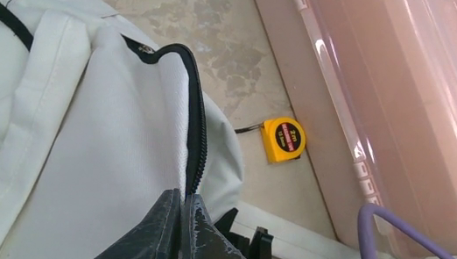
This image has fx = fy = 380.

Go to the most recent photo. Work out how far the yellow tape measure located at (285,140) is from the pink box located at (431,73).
Approximately 190 mm
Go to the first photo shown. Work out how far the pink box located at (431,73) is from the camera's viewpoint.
Approximately 362 mm
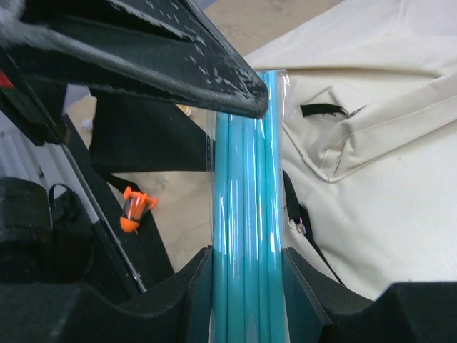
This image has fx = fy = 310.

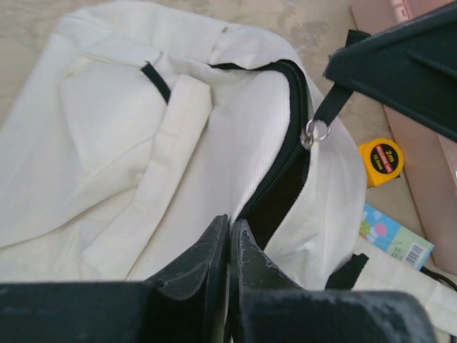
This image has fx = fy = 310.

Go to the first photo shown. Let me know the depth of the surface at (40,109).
Approximately 305 mm
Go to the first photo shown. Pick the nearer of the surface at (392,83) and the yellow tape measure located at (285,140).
The surface at (392,83)
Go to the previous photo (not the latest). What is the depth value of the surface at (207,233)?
Approximately 362 mm
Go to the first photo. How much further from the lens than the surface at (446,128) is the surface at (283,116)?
Approximately 173 mm
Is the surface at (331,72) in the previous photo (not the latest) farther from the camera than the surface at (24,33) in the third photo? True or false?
False
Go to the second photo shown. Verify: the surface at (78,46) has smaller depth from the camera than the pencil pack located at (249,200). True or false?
True
